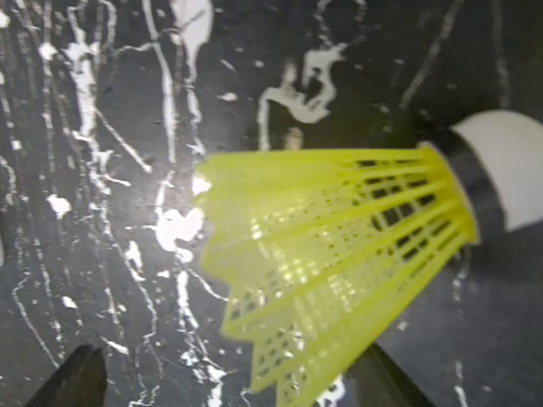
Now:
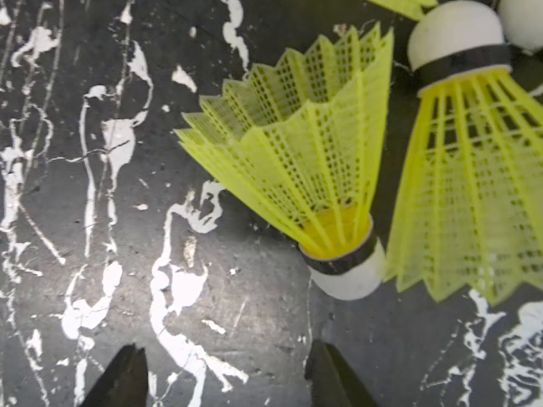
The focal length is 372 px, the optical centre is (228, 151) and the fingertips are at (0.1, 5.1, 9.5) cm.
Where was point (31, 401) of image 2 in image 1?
[138, 309]
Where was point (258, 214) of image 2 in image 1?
[388, 90]
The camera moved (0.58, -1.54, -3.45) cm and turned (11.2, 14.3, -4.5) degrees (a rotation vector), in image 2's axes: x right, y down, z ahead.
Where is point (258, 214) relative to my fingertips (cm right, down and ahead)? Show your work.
Match in image 1: (388, 90)
Lens distortion: small, but non-square pixels can throw off triangulation
Estimated depth ≈ 14.5 cm
Right of the camera ≈ 1.2 cm
Down from the camera ≈ 2.3 cm
From the fingertips = (right, down, depth) − fingertips = (1.2, 2.3, 14.5) − (0.1, 5.1, 9.5) = (1.1, -2.8, 5.0) cm
If I closed now, would that point be between the fingertips? no
